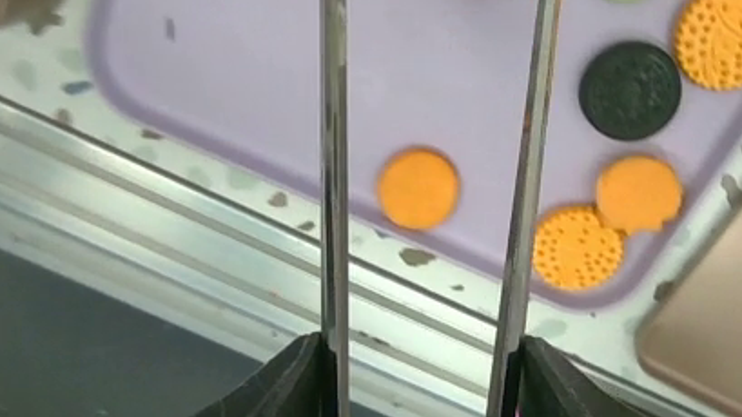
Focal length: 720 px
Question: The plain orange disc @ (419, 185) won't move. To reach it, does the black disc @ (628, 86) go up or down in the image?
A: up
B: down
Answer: B

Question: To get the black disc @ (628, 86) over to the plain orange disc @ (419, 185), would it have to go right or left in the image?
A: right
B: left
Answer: B

